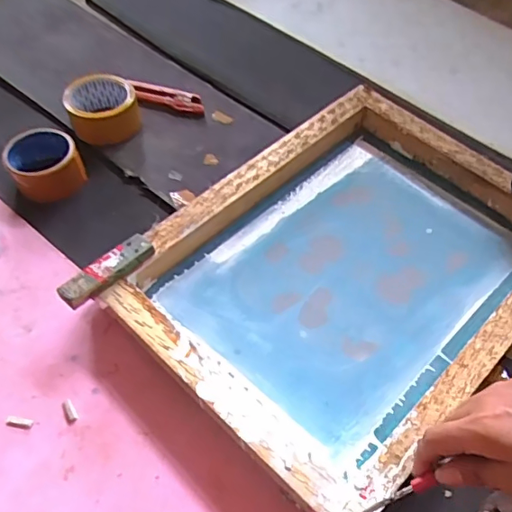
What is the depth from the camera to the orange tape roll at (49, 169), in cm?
64.7
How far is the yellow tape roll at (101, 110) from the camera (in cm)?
70.0
